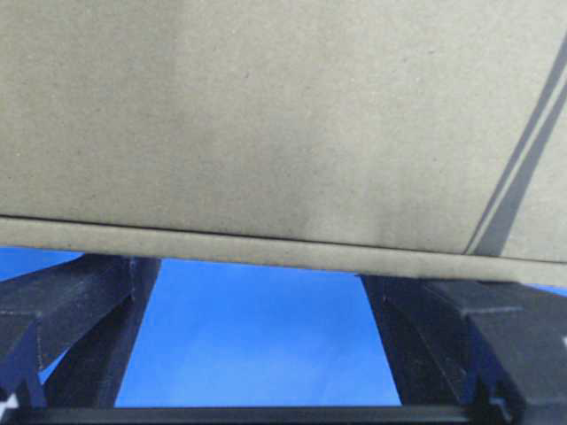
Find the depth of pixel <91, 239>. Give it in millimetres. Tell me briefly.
In this image, the depth of pixel <91, 239> is roughly 99 mm.
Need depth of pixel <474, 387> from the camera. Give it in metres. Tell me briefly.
In this image, the depth of pixel <474, 387> is roughly 0.091 m.
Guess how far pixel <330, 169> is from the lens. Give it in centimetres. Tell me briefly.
The distance between the lens and pixel <330, 169> is 9.7 cm.
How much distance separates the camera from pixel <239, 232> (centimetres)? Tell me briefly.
The distance between the lens and pixel <239, 232> is 10.0 cm.
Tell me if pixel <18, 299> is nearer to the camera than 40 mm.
No
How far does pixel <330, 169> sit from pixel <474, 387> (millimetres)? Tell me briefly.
The 3D distance between pixel <474, 387> and pixel <330, 169> comes to 43 mm.
